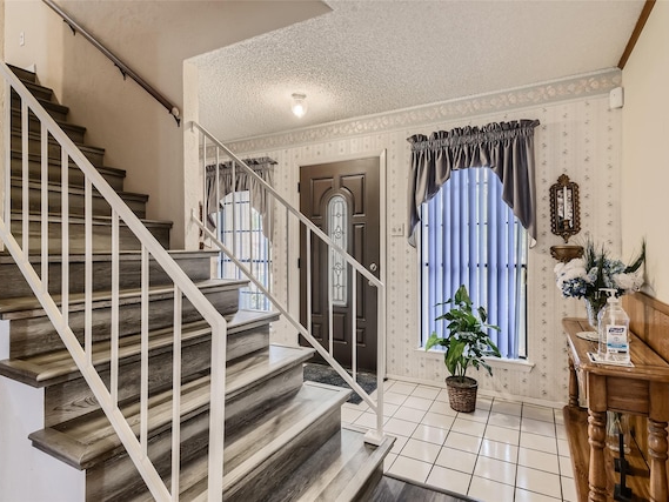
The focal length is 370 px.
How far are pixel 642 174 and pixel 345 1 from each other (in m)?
2.03

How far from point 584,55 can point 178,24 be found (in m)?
2.79

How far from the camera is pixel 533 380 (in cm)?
303

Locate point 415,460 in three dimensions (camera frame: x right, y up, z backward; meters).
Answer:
(0.50, -1.28, -2.28)

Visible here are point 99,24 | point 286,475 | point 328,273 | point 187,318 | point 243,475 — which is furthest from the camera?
point 328,273

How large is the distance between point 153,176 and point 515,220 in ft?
9.33

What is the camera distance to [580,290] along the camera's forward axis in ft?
6.40

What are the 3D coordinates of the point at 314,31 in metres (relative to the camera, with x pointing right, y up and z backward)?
(-0.12, 1.35, -2.31)

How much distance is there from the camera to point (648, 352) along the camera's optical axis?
5.83 ft

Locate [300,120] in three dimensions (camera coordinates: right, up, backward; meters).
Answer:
(-0.35, 1.35, -3.88)

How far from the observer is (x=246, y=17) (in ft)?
7.72

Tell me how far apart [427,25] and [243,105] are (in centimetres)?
188

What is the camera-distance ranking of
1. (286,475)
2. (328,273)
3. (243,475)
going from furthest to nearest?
(328,273) > (286,475) > (243,475)

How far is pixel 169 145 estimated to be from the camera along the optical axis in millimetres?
2590

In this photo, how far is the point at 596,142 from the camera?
9.19ft

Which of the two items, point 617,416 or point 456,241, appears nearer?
point 617,416

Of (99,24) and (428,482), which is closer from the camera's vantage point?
(428,482)

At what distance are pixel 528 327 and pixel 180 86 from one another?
10.5ft

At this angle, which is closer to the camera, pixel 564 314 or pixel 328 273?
pixel 564 314

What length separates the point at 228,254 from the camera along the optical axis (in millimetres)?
2451

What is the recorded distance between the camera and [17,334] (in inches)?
58.1

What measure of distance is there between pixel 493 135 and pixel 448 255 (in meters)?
1.09

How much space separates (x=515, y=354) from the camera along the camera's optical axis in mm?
3122
